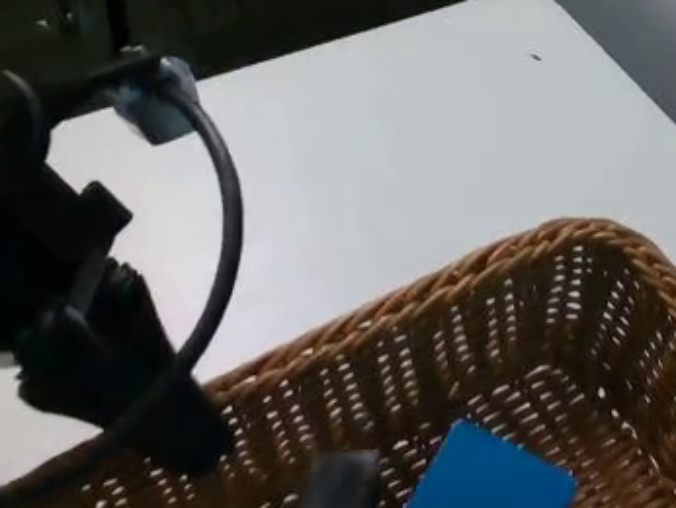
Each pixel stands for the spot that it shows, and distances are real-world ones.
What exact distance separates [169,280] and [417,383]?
22.1cm

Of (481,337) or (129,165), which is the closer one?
(481,337)

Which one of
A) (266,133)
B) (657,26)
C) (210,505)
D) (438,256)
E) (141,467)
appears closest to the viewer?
(141,467)

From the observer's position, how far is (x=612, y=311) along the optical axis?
590 millimetres

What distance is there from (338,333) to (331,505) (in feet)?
1.446

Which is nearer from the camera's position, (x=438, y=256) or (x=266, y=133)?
(x=438, y=256)

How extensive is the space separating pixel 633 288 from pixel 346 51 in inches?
15.50

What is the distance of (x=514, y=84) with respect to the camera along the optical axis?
0.882 metres

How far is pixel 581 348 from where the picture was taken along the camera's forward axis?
2.047 feet

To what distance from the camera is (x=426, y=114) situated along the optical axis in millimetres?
855

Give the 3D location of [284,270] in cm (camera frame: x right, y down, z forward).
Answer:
(-3.4, 1.0, 75.6)

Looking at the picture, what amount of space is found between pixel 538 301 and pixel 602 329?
3.7 centimetres

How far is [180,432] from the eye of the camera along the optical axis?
42.5cm

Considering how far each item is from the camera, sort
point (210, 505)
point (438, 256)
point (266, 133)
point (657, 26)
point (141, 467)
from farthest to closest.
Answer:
point (657, 26), point (266, 133), point (438, 256), point (210, 505), point (141, 467)

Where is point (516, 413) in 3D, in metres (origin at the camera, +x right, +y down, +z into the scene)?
(0.093, 0.083, 0.618)

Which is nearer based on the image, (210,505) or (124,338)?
(124,338)

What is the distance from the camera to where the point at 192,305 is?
0.736 metres

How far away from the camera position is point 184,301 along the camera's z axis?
2.418 feet

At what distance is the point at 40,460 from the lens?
26.15 inches

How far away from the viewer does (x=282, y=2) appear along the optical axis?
2075 millimetres

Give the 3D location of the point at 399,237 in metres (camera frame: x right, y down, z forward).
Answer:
(0.040, -0.011, 0.778)

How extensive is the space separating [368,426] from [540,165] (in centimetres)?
31.2
